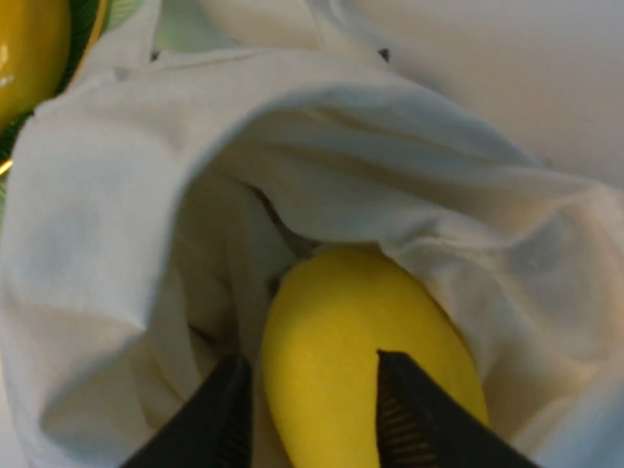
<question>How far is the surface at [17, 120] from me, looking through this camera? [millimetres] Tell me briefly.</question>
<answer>Maybe 220 millimeters.</answer>
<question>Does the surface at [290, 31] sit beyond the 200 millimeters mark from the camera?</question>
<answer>Yes</answer>
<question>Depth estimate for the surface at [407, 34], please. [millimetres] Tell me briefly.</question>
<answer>266 millimeters, roughly.</answer>
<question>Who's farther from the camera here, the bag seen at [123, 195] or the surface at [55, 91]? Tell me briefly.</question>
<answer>I'd go with the surface at [55, 91].</answer>
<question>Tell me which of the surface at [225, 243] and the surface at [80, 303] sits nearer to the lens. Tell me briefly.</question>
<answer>Going with the surface at [80, 303].</answer>
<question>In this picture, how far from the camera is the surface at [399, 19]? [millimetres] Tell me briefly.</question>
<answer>266 millimeters.</answer>
